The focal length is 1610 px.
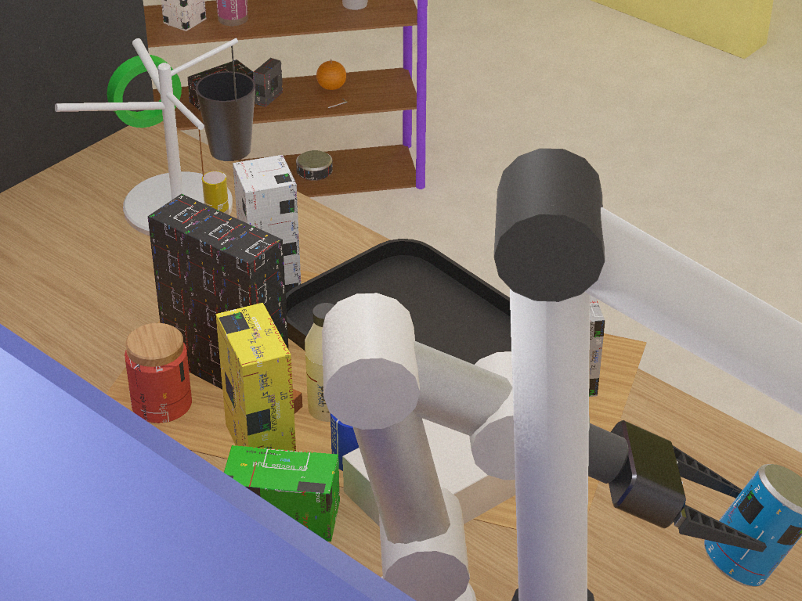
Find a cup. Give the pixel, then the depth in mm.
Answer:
(227, 113), 2272 mm

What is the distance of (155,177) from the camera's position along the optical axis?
7.716 ft

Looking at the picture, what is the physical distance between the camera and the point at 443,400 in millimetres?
1495

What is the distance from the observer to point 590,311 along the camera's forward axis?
6.339 feet

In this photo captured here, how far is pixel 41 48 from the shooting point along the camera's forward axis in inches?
90.16

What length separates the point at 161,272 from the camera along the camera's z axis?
6.403 feet

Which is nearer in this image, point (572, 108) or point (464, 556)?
point (464, 556)

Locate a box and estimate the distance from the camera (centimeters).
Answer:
(291, 483), 176.8 centimeters

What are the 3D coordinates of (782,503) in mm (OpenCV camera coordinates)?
(377, 201, 1592)

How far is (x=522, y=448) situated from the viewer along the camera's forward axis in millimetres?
1366

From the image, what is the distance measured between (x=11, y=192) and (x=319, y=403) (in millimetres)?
680

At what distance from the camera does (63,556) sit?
1490mm

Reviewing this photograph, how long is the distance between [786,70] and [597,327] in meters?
2.47

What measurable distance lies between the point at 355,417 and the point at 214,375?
0.57 metres

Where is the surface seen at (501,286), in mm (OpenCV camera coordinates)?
(216, -31, 3461)

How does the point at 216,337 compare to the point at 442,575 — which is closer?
the point at 442,575

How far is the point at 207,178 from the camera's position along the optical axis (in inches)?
85.14

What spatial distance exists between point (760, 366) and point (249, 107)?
46.89 inches

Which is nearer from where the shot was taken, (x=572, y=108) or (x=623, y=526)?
(x=623, y=526)
